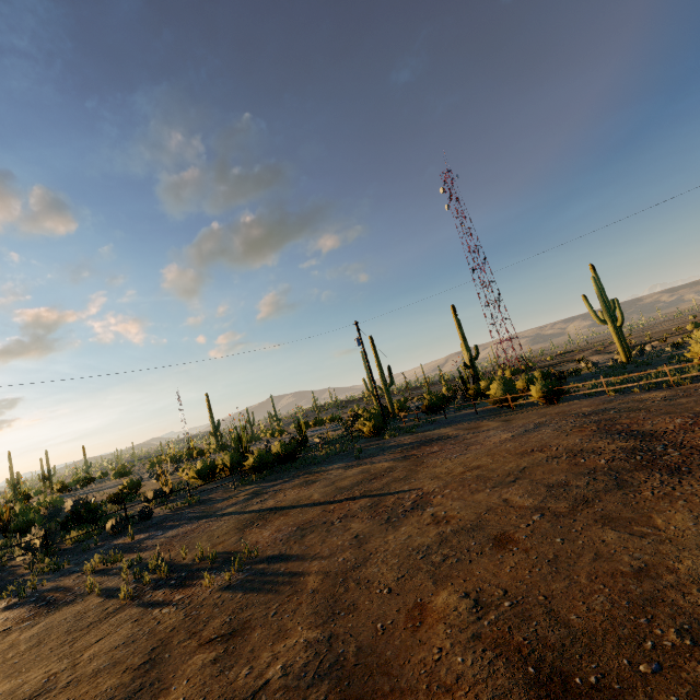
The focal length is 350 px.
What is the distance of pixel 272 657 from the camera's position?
4273 mm

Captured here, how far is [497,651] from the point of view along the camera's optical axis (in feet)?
11.2

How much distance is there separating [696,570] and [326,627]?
4.29m

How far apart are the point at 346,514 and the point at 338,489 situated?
301 cm

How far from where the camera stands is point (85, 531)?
1512 centimetres

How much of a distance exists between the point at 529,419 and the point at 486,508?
34.7 feet

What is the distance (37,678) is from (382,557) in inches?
215

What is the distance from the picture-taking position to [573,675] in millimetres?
2957

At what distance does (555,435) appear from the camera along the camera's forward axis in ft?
35.3

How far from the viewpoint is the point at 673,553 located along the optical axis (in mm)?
4074

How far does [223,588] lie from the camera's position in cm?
656

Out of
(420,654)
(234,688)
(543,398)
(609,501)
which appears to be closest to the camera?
(420,654)

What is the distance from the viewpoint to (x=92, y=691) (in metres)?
4.54

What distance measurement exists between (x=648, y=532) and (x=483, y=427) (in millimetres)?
13077

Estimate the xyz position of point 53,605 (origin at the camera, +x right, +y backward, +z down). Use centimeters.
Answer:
(-701, -826, 603)

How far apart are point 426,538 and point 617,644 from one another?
3.38 m

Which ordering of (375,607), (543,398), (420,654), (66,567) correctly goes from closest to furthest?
(420,654) → (375,607) → (66,567) → (543,398)

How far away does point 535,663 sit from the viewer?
316 cm

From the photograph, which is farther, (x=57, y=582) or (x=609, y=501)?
(x=57, y=582)

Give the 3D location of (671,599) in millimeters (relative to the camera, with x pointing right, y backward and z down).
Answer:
(3155, -3439, 2456)

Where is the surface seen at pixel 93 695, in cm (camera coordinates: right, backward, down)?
(-327, -446, 440)

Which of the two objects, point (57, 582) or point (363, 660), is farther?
point (57, 582)

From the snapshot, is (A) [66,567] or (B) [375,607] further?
(A) [66,567]
